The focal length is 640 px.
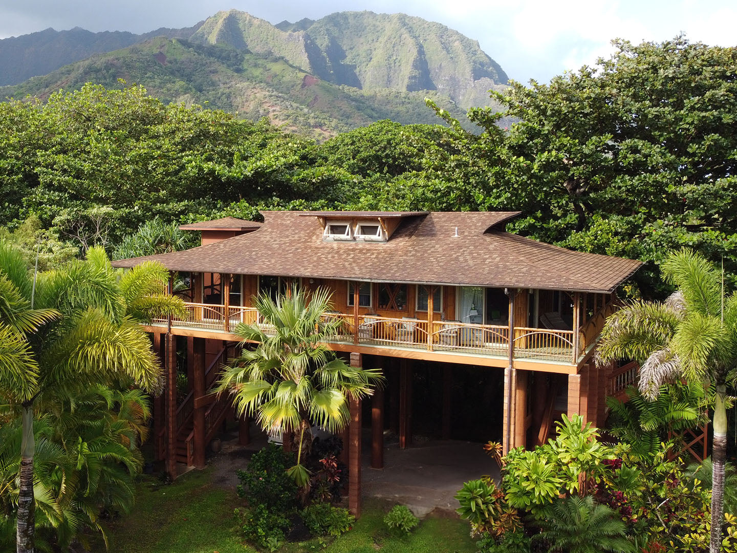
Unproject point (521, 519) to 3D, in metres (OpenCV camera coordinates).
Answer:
(3.98, 6.35, 16.62)

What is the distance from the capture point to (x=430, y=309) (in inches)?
723

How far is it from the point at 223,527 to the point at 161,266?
777 centimetres

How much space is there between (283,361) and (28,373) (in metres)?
7.35

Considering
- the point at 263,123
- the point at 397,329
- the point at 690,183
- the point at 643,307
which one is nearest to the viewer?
the point at 643,307

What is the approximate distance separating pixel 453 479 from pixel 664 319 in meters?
9.57

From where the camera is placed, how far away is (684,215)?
24.6 metres

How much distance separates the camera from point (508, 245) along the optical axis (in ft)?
66.7

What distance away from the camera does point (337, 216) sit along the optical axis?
21766 mm

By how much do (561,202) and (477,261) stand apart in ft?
32.9

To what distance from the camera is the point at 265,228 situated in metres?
24.5

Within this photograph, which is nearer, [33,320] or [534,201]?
[33,320]

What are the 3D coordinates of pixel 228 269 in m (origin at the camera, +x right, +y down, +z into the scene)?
(-4.48, -0.22, 20.34)

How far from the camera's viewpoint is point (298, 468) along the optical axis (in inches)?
727

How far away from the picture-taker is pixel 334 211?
21453 millimetres

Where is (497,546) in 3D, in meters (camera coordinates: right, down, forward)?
(3.31, 6.91, 16.34)

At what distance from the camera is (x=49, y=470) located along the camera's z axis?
1456 centimetres

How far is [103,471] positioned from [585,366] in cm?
1358

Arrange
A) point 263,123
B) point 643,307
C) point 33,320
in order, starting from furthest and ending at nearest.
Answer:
point 263,123 → point 643,307 → point 33,320

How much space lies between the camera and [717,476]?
46.2 feet

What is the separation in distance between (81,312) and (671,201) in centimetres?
2191

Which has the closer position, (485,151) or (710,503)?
(710,503)

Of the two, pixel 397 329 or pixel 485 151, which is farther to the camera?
pixel 485 151
